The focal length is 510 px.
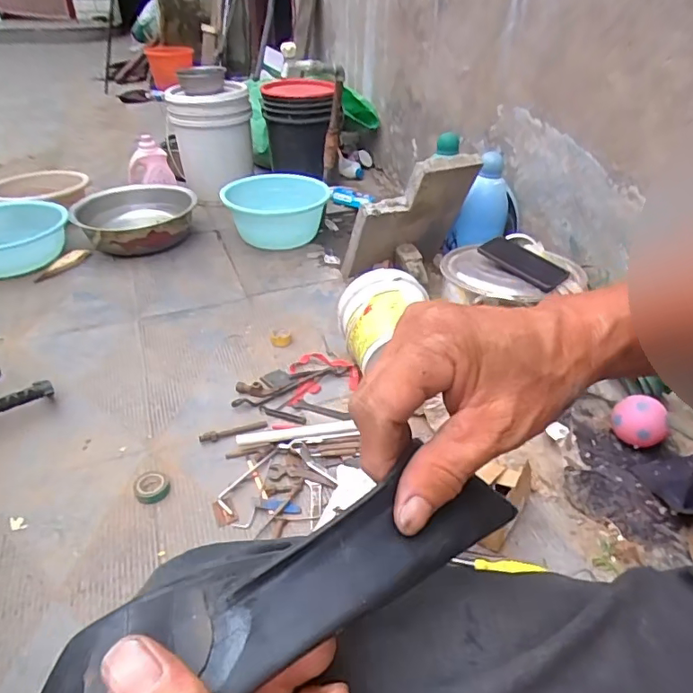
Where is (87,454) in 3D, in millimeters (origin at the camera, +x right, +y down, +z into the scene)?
(-467, 195, 921)

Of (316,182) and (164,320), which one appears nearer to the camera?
(164,320)

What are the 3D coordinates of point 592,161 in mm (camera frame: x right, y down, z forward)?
(546, -411, 1132)

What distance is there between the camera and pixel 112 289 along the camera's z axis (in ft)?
4.572

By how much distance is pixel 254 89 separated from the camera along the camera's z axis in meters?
2.099

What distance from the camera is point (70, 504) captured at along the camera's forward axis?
841 mm

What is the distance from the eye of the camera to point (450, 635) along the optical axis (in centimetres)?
22.3

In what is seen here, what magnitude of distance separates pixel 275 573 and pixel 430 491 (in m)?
0.067

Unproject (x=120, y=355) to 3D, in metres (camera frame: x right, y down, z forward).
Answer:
(-0.499, 0.021, 1.129)

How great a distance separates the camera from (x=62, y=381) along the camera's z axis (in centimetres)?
106.2

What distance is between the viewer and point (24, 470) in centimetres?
87.9

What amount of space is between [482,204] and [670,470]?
808mm

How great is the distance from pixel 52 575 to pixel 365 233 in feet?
3.072

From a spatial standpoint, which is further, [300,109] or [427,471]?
[300,109]

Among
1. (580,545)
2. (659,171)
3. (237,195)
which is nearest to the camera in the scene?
(580,545)

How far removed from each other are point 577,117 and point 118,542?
1.216 metres

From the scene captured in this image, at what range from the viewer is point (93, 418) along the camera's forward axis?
3.248 feet

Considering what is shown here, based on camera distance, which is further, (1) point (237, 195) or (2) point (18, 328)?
(1) point (237, 195)

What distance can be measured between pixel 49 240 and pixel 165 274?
0.344 meters

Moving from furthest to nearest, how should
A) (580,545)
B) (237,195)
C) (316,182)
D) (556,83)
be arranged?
(316,182), (237,195), (556,83), (580,545)

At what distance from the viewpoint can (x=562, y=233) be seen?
1.310 meters

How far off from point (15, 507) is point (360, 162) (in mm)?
1807

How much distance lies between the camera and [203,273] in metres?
1.443
